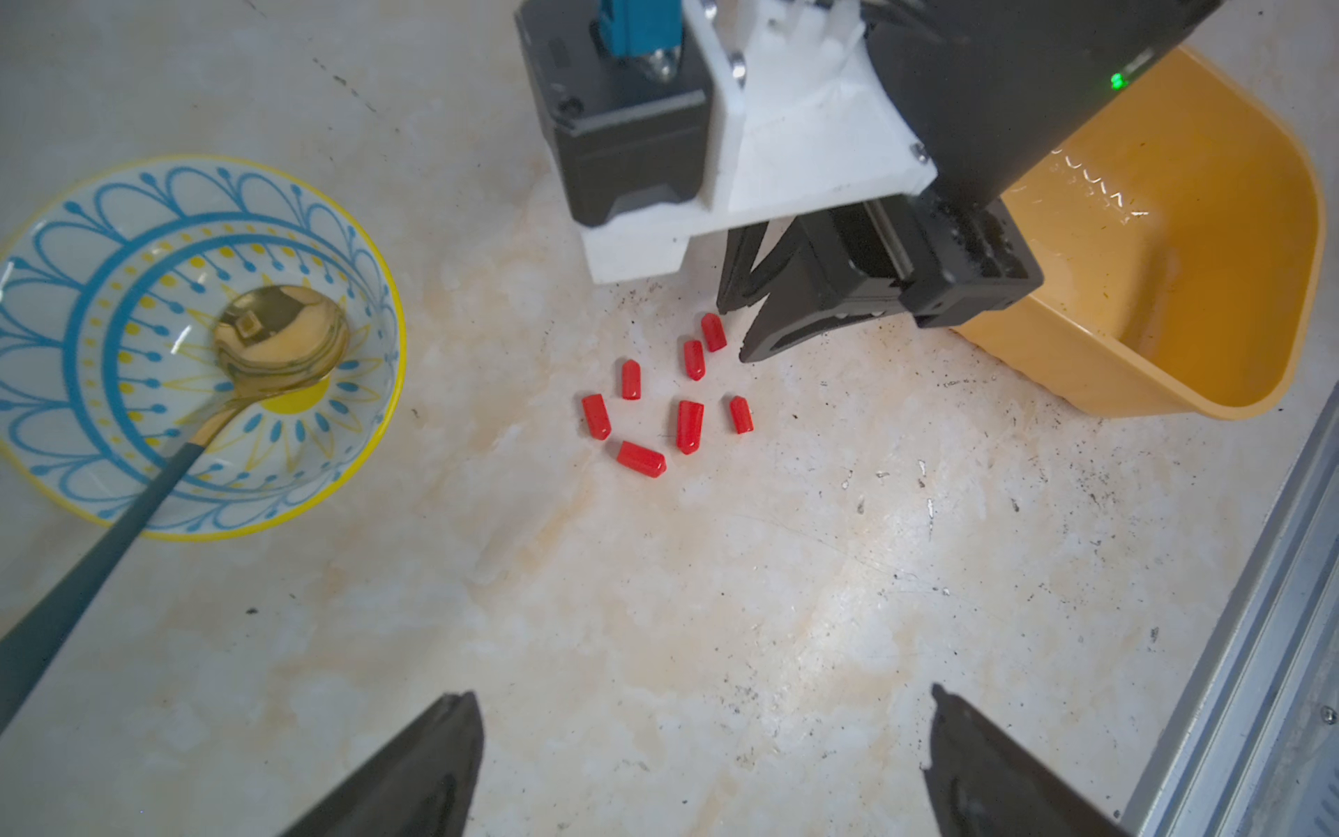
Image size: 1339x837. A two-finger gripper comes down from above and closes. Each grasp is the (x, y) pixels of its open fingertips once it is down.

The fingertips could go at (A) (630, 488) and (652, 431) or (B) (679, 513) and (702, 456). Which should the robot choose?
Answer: A

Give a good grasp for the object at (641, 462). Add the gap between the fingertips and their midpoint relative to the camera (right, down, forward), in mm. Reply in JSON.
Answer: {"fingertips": [[630, 495], [651, 425]], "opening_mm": 33, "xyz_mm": [-21, 9, 226]}

